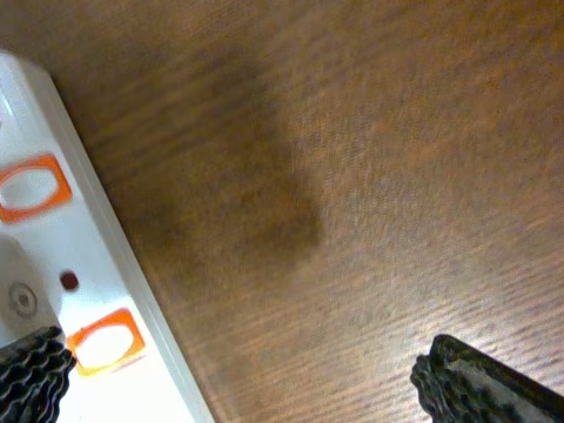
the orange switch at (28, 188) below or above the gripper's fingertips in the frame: Above
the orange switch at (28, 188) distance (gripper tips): 3.2 inches
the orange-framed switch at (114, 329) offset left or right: Left 1.7 inches
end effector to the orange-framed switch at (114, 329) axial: 0.9 inches
